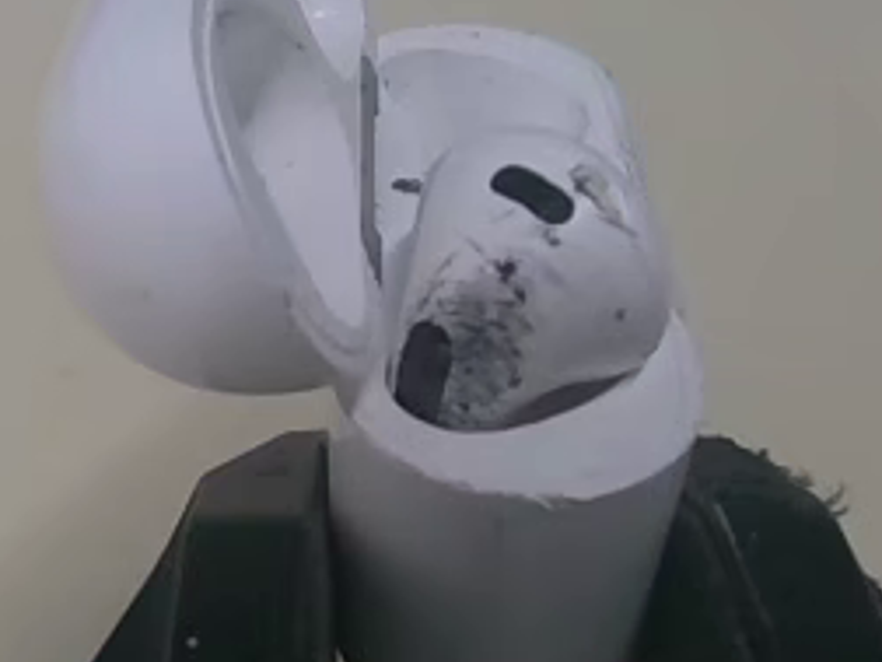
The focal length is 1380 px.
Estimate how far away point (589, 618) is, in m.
0.076
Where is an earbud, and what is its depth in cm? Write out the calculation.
Location: (533, 295)
Endpoints: (407, 271), (668, 296)
Size in the image = sqrt((668 - 407)**2 + (296 - 271)**2) = 262 px
True size ~ 1.4 cm
Distance from the camera = focal length * true size / size in the image = 1380 * 1.4 / 262 = 7.4 cm
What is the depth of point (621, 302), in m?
0.072
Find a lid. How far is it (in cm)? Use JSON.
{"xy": [208, 152], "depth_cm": 6.6}
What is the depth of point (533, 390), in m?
0.072
